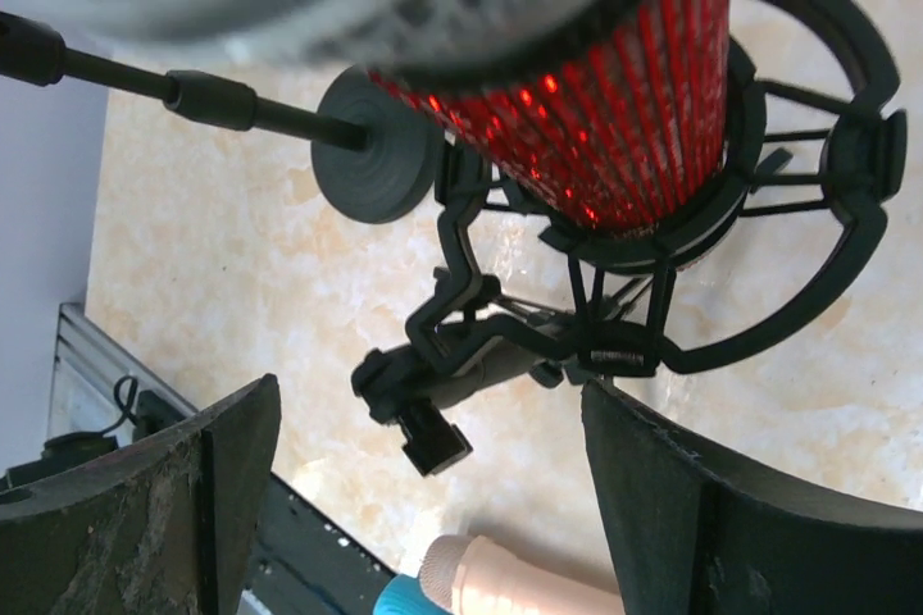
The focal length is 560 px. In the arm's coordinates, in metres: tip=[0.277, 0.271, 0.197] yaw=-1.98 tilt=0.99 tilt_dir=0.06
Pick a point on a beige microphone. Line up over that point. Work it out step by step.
Beige microphone: pixel (477, 579)
Where the gripper would land: (430, 387)
Gap right in the image ≈ -0.071 m, ignoring height (the point only appears right of the landing spot because of the viewpoint)
Gap up in the image ≈ -0.138 m
Image right, in the arm's axes = (cos(yaw), sin(yaw)) = (cos(-1.98), sin(-1.98)) = (-0.398, -0.917)
Image up, in the arm's axes = (-sin(yaw), cos(yaw)) = (0.917, -0.398)
Move = gap right × image right + gap up × image up = -0.071 × (-0.398, -0.917) + (-0.138) × (0.917, -0.398) = (-0.098, 0.120) m
Goal = tip + move = (0.277, 0.271) + (-0.098, 0.120) = (0.179, 0.391) m
Length of the move = √((-0.098)² + 0.120²) = 0.155 m
Lined up to begin with (within 0.02 m)? 0.155 ≥ 0.02, so no
